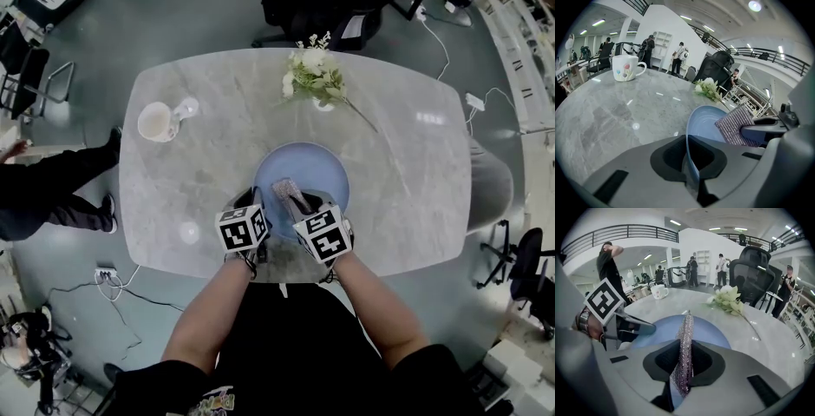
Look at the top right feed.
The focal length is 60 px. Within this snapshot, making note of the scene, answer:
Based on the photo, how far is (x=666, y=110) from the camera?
0.521 feet

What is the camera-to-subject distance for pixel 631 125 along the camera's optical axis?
0.300 feet

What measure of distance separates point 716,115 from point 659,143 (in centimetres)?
20.0

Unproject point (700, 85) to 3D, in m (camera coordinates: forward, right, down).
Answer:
(0.361, 0.089, -0.121)

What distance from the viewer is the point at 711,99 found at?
0.362 metres

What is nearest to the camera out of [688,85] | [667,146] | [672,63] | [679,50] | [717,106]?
[667,146]

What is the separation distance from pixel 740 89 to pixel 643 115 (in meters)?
3.855

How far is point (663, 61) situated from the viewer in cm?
265.4

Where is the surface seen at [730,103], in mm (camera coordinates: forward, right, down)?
(528, 435, -14)

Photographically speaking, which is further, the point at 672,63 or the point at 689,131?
the point at 672,63

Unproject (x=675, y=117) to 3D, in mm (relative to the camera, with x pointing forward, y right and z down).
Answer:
(155, -27, 31)

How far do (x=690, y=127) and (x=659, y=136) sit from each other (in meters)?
0.069

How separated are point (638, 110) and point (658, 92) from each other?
0.330 ft

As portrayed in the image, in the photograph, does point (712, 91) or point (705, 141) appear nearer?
point (705, 141)

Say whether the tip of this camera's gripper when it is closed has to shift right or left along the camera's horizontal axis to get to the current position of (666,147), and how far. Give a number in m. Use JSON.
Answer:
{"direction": "left", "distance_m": 0.032}

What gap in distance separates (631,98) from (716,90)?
429 millimetres

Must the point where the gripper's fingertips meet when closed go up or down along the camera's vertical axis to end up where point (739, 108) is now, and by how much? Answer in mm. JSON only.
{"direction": "up", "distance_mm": 47}

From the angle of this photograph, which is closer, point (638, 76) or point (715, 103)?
point (638, 76)

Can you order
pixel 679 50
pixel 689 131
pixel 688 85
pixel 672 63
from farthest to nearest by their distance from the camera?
pixel 672 63
pixel 679 50
pixel 688 85
pixel 689 131

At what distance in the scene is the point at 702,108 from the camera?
0.182m

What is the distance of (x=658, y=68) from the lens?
110.06 inches

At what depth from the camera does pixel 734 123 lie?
0.110m

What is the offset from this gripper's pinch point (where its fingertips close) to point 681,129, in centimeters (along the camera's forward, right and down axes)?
(2.5, -1.7, 0.3)

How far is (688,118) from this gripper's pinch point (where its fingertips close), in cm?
6.4

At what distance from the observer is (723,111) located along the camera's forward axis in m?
0.213

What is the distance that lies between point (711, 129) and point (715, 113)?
0.067 m

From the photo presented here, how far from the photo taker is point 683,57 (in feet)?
8.067
